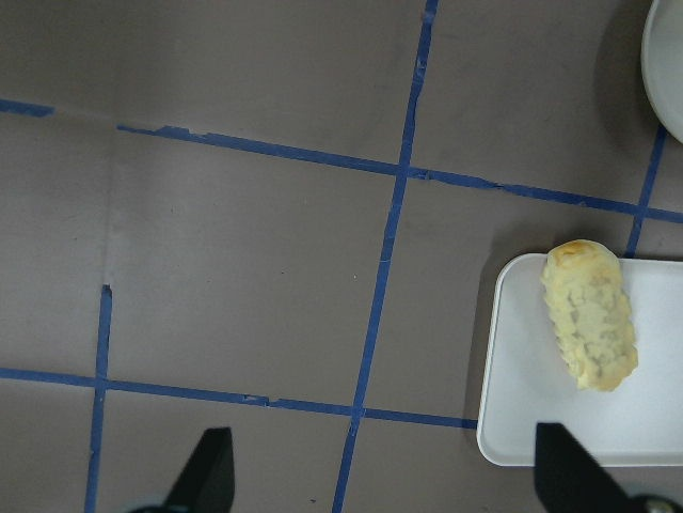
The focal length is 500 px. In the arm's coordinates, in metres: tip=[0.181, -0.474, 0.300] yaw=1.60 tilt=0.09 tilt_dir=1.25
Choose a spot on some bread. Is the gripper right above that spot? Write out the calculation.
Bread: at (589, 307)
Going straight down, the gripper lands at: (329, 273)
Gap right in the picture: about 0.226 m
Gap up in the picture: about -0.031 m
Picture right, in the arm's axes = (cos(yaw), sin(yaw)) = (cos(1.60), sin(1.60)) = (-0.029, 1.000)
Picture up, in the arm's axes = (-sin(yaw), cos(yaw)) = (-1.000, -0.029)
Move = gap right * picture right + gap up * picture up = 0.226 * (-0.029, 1.000) + (-0.031) * (-1.000, -0.029) = (0.024, 0.227) m
Target = tip + move = (0.181, -0.474) + (0.024, 0.227) = (0.205, -0.247) m
Length of the move = sqrt(0.024^2 + 0.227^2) = 0.228 m
Lined up (within 0.02 m)? 0.228 >= 0.02, so no
